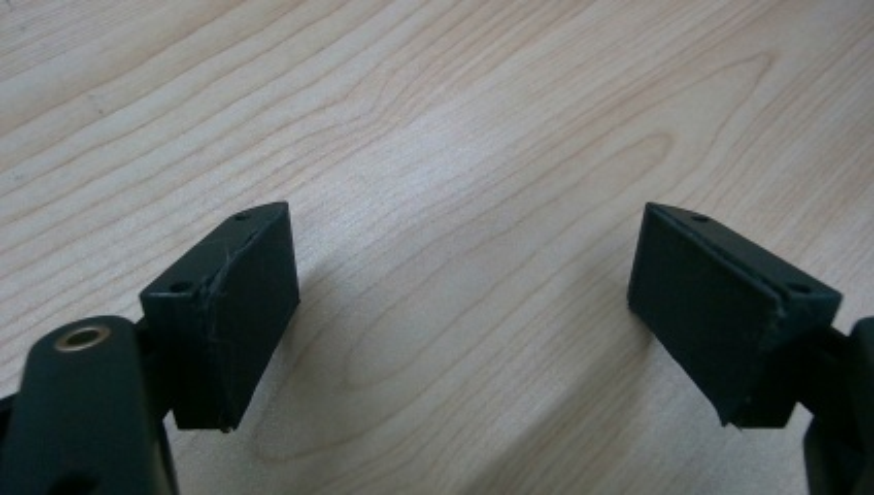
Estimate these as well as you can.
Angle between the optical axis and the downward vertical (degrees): 23
